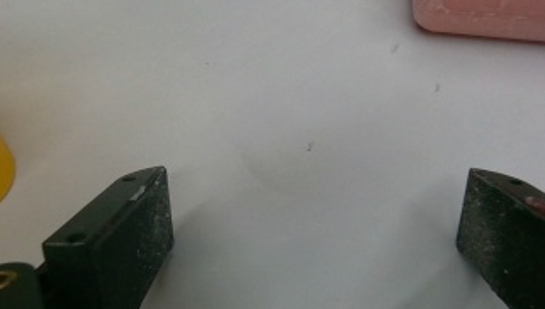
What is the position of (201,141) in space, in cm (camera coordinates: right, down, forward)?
(-2.2, -0.4, 11.7)

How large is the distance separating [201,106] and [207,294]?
0.200 ft

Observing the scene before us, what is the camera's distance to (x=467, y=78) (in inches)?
5.04

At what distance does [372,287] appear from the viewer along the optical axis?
9.3 cm

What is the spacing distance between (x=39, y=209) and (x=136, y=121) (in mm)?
38

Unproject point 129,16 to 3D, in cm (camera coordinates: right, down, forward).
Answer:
(-5.6, -5.4, 14.8)

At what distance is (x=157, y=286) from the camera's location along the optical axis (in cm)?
9.4

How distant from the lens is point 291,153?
0.11 m

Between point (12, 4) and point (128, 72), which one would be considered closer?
point (128, 72)

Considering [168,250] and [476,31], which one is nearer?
[168,250]

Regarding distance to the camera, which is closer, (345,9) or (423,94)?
(423,94)

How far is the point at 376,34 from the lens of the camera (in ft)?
0.46

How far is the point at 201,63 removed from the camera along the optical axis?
0.13 m

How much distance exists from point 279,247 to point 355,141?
0.136ft

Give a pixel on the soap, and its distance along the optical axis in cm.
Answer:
(527,4), 11.9 cm

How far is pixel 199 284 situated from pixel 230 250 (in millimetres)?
12

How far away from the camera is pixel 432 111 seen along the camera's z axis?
0.12 meters

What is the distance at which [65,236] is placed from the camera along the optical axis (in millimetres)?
61
